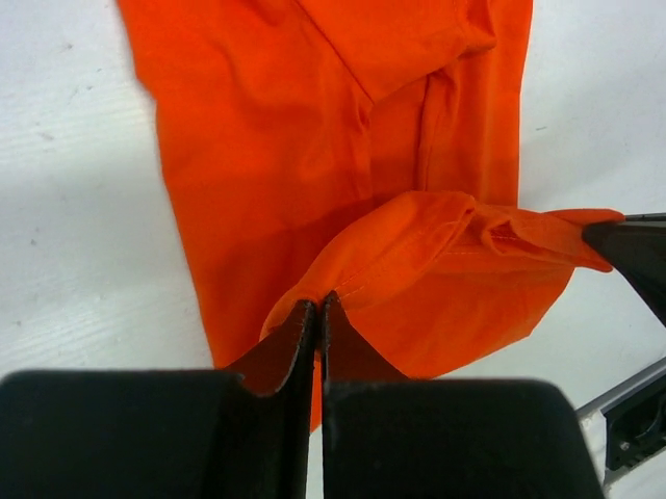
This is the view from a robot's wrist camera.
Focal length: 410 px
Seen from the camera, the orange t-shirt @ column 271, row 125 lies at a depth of 8 inches.
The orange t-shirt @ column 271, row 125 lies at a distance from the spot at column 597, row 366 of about 15 inches.
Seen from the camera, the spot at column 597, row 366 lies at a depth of 15 inches.
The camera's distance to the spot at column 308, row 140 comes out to 8 inches.
